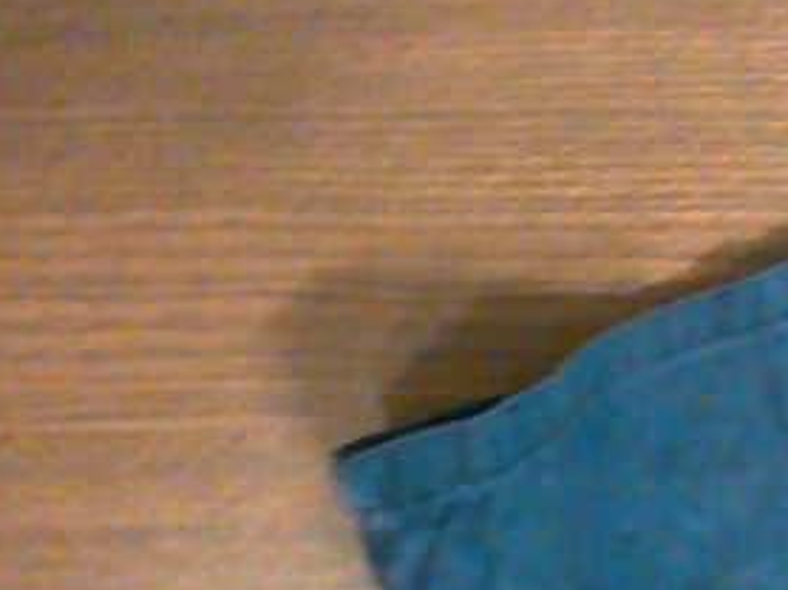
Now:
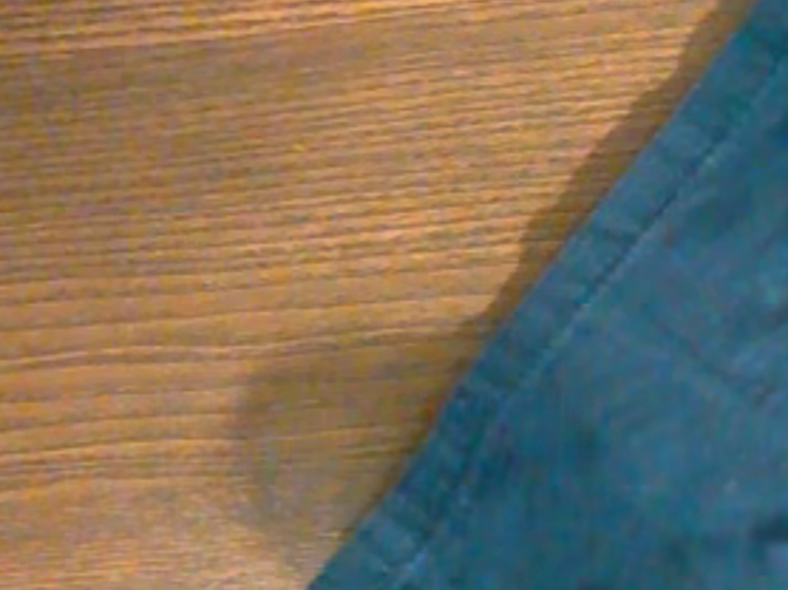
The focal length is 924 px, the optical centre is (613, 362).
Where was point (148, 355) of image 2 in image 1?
[317, 296]
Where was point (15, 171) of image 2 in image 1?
[196, 96]
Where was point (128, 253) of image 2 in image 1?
[306, 190]
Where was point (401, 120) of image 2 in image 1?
[599, 76]
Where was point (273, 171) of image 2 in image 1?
[463, 117]
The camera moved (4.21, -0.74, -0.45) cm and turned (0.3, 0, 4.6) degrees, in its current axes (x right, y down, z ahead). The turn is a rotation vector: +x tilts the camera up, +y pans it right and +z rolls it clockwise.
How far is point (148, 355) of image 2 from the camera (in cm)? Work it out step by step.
Match in image 1: (317, 296)
Lens distortion: small
With the camera's turn undone = (317, 296) rotated by (-0.3, 0, -4.6) degrees = (313, 325)
Shift in x = 313 - 148 = 165 px
Pixels from centre = 313 - 613 = -300 px
Depth = (focal length · move right - pixels from centre · move ahead) / shift = (924 · 4.21 - (-300) · (-0.45)) / 165 = (3890.04 - 135) / 165 = 3755.04 / 165 = 22.8 cm
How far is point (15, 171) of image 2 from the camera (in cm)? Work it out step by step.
Match in image 1: (196, 96)
Lens distortion: small
With the camera's turn undone = (196, 96) rotated by (-0.3, 0, -4.6) degrees = (177, 135)
Shift in x = 177 - 15 = 162 px
Pixels from centre = 177 - 613 = -436 px
Depth = (focal length · move right - pixels from centre · move ahead) / shift = (924 · 4.21 - (-436) · (-0.45)) / 162 = (3890.04 - 196.2) / 162 = 3693.84 / 162 = 22.8 cm
